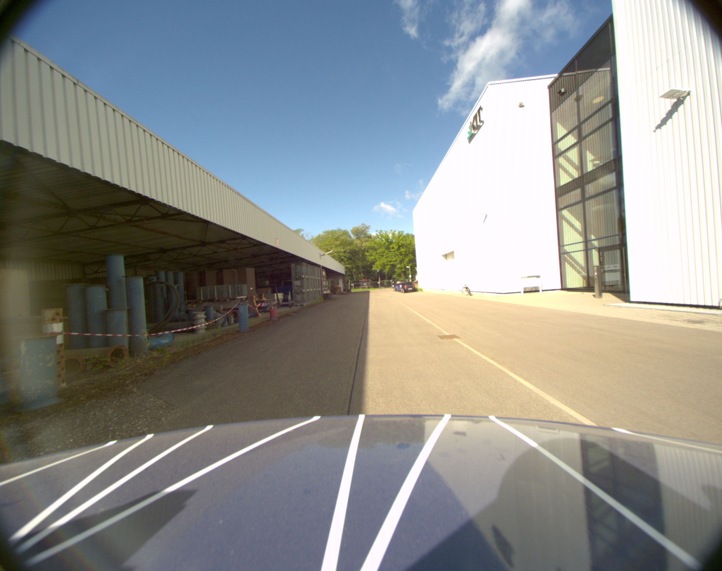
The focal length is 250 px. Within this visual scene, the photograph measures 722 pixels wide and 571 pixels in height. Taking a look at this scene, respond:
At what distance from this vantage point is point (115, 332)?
18.3ft

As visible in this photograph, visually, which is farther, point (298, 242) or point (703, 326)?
point (298, 242)

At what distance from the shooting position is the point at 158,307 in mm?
10082

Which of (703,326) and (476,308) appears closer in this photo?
(703,326)

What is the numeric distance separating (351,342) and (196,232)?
41.9ft

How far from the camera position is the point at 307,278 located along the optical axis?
21.4m

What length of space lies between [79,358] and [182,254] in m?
16.3

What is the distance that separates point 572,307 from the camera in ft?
35.0

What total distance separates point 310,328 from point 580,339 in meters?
8.39

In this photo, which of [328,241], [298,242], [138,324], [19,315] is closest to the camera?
[138,324]

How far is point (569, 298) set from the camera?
1382 cm

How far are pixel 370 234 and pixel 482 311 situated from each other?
63.1 m

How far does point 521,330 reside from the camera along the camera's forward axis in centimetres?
758

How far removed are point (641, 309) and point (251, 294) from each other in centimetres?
1612

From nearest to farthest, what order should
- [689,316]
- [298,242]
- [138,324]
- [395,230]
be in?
[138,324], [689,316], [298,242], [395,230]

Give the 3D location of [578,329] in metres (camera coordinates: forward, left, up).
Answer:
(7.06, -6.03, -1.13)

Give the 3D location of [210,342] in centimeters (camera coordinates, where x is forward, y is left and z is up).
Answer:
(824, 493, -175)

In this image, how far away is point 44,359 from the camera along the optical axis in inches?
139

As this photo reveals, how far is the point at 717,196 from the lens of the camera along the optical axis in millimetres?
6434

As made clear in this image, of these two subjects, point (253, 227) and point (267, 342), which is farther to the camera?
point (253, 227)

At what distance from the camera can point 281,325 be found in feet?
36.8

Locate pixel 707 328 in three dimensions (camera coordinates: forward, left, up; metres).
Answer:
(5.94, -8.09, -0.93)

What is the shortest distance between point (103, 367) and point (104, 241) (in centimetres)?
1263
